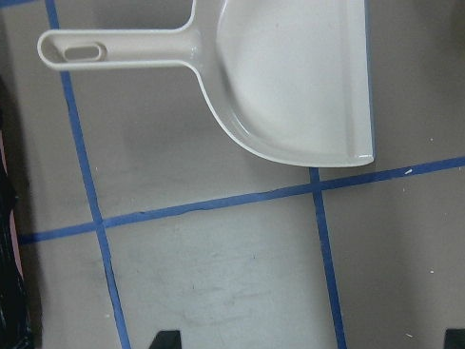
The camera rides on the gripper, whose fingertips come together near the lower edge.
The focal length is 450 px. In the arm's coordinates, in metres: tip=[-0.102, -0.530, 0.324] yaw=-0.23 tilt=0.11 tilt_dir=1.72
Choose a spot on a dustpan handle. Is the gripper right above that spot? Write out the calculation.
Dustpan handle: at (66, 49)
Spot straight below the gripper: (312, 233)
Gap right in the picture ≈ -0.209 m
Gap up in the picture ≈ 0.169 m
Picture right, in the arm's axes = (cos(yaw), sin(yaw)) = (cos(-0.23), sin(-0.23)) = (0.974, -0.228)
Picture up, in the arm's axes = (-sin(yaw), cos(yaw)) = (0.228, 0.974)
Move = gap right × picture right + gap up × picture up = -0.209 × (0.974, -0.228) + 0.169 × (0.228, 0.974) = (-0.165, 0.212) m
New position = tip + move = (-0.102, -0.530) + (-0.165, 0.212) = (-0.267, -0.318) m
Distance to move = √((-0.165)² + 0.212²) = 0.269 m
Lined up (within 0.02 m)? 0.269 ≥ 0.02, so no
